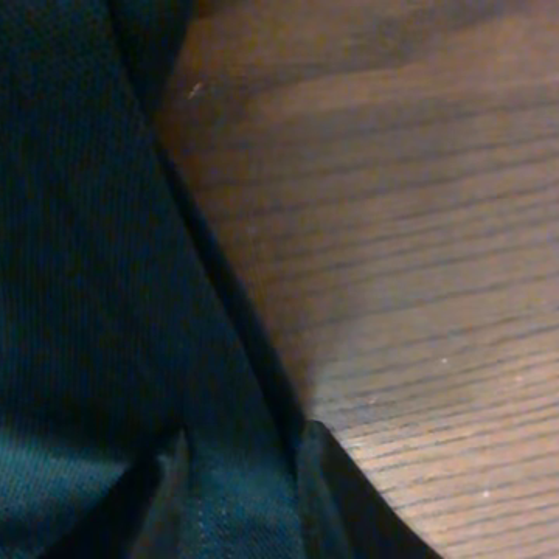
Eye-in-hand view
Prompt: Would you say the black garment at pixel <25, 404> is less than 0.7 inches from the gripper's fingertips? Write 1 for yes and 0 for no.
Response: 0

